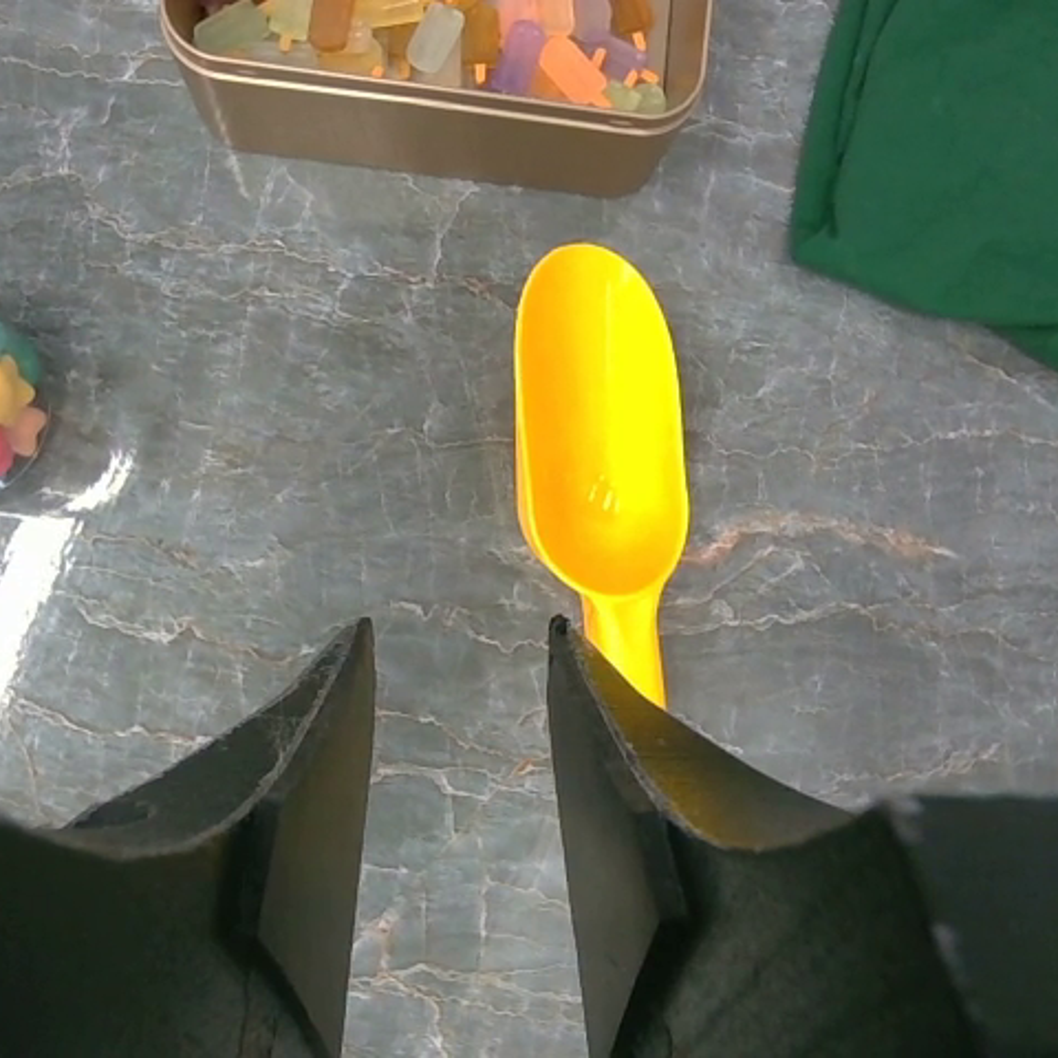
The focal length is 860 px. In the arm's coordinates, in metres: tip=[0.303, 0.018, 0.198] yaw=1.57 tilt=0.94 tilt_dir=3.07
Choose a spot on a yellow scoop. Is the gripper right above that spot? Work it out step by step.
Yellow scoop: pixel (602, 441)
Where the gripper would land: (422, 620)
Offset right in the picture ≈ 0.063 m
Offset up in the picture ≈ 0.064 m
Picture right, in the arm's axes = (cos(yaw), sin(yaw)) = (cos(1.57), sin(1.57)) = (0.001, 1.000)
Picture up, in the arm's axes = (-sin(yaw), cos(yaw)) = (-1.000, 0.001)
Move = offset right × picture right + offset up × picture up = 0.063 × (0.001, 1.000) + 0.064 × (-1.000, 0.001) = (-0.064, 0.063) m
Target = tip + move = (0.303, 0.018) + (-0.064, 0.063) = (0.239, 0.081) m
Distance to move = √((-0.064)² + 0.063²) = 0.090 m
Lined up (within 0.02 m)? 0.090 ≥ 0.02, so no
